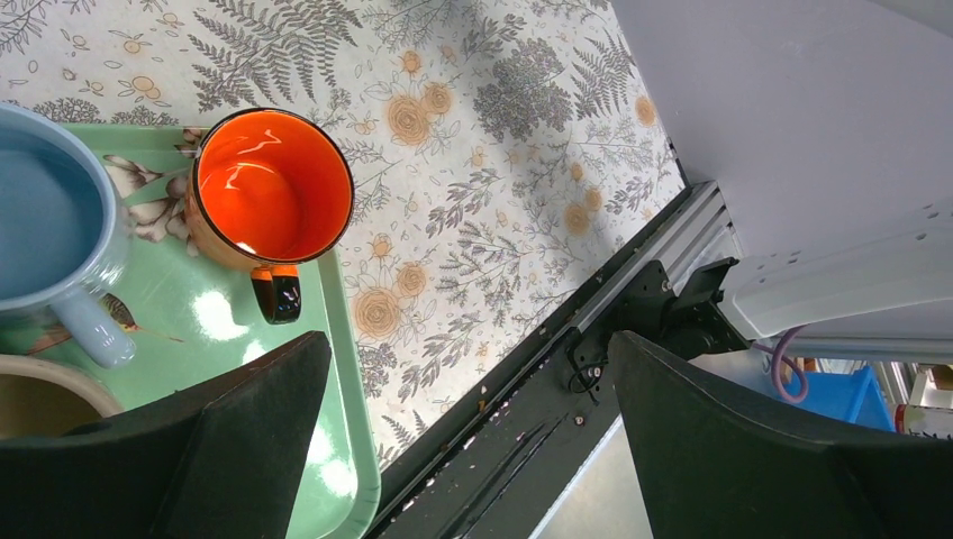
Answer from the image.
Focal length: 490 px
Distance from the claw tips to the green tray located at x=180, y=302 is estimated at 25 cm.
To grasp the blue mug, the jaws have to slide left.
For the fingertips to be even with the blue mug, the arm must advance 11 cm.
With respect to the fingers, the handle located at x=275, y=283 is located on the left.
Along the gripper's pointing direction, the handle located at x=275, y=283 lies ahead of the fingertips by 9 cm.
